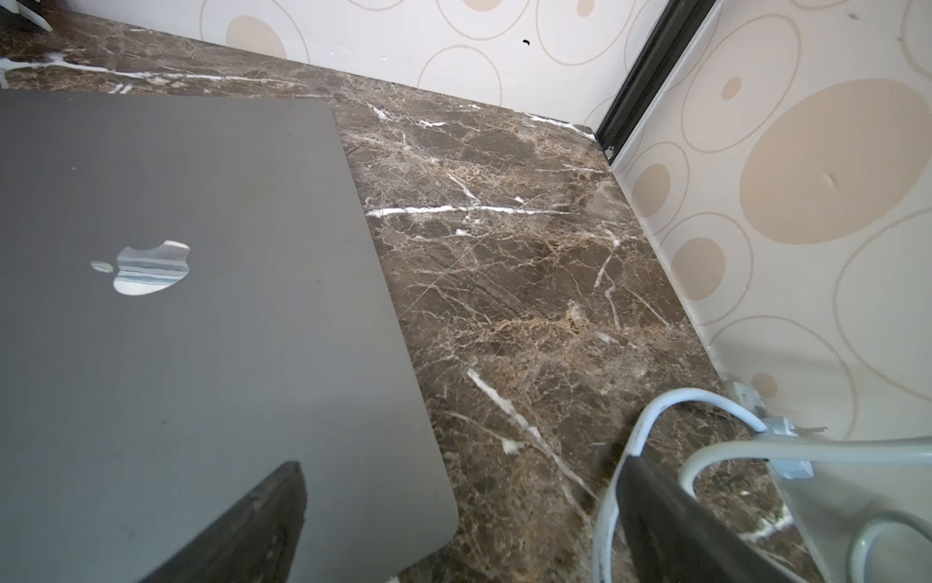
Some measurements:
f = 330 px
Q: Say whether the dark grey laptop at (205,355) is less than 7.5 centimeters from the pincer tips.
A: no
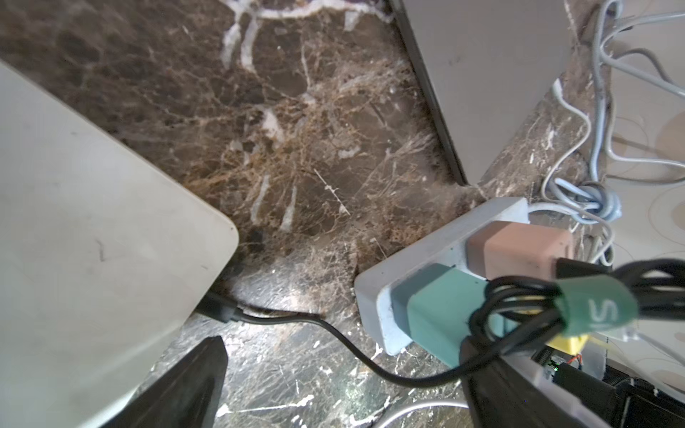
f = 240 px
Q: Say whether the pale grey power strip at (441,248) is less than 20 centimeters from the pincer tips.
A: yes
